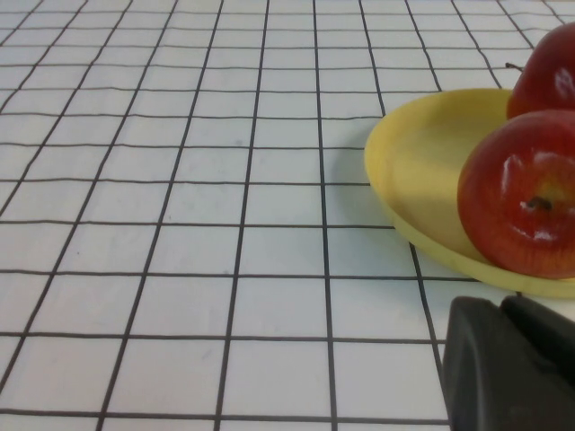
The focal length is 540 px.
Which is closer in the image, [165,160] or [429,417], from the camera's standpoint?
[429,417]

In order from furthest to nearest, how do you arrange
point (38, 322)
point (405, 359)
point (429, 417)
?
point (38, 322), point (405, 359), point (429, 417)

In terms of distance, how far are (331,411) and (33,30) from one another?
1.600 ft

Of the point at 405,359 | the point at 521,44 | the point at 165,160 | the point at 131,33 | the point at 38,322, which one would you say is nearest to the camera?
the point at 405,359

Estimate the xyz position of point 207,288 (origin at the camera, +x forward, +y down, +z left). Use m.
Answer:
(0.284, 0.034, 0.040)

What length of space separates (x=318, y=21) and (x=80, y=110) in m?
0.25

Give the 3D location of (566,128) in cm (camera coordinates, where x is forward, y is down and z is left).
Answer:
(23.9, -4.1, -12.3)

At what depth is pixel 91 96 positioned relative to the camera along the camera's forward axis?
43.8 cm

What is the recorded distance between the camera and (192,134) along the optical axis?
39.4cm

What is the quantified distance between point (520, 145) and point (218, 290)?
0.16 m

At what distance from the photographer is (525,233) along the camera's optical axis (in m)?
0.25

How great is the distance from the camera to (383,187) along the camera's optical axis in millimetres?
333

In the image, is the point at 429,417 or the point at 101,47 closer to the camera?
the point at 429,417

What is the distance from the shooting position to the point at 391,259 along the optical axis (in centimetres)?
29.6

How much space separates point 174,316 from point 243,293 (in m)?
0.04

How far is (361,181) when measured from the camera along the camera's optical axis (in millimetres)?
348

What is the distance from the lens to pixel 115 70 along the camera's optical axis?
471 millimetres

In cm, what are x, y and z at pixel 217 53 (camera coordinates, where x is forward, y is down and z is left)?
(49.2, -15.3, 6.0)

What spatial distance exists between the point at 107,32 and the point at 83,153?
0.20 meters

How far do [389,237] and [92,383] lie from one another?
0.562ft

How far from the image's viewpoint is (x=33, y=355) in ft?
0.84

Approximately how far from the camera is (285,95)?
43.3 cm

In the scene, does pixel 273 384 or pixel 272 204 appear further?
pixel 272 204
